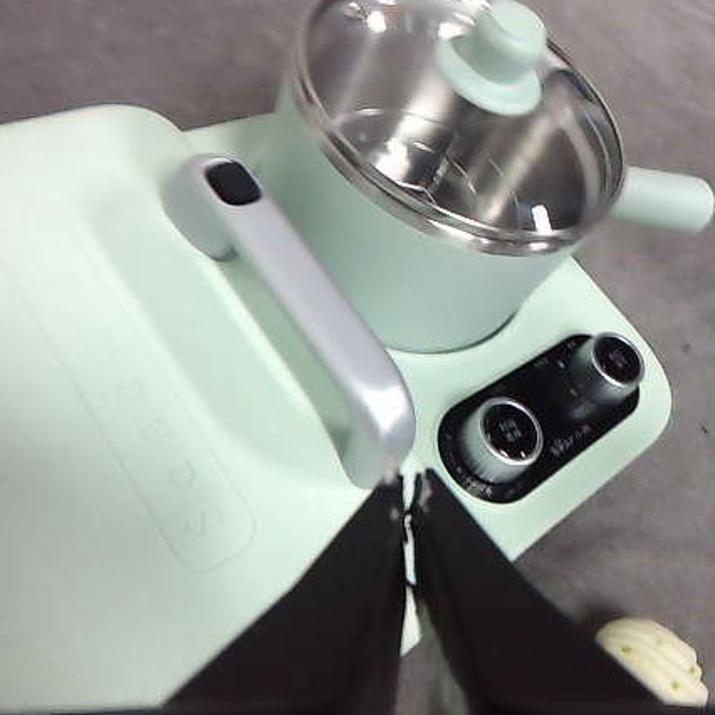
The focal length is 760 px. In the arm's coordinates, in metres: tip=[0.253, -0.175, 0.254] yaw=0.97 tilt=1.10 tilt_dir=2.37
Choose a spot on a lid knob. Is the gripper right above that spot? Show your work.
Lid knob: at (489, 64)
Spot straight below the gripper: below the picture
Gap right in the picture ≈ 0.046 m
Gap up in the picture ≈ 0.217 m
Picture right, in the arm's axes = (cos(yaw), sin(yaw)) = (cos(0.97), sin(0.97)) = (0.565, 0.825)
Picture up, in the arm's axes = (-sin(yaw), cos(yaw)) = (-0.825, 0.565)
Move = gap right × picture right + gap up × picture up = 0.046 × (0.565, 0.825) + 0.217 × (-0.825, 0.565) = (-0.153, 0.161) m
Target = tip + move = (0.253, -0.175) + (-0.153, 0.161) = (0.100, -0.014) m
Length of the move = √((-0.153)² + 0.161²) = 0.222 m
Lined up (within 0.02 m)? 0.222 ≥ 0.02, so no
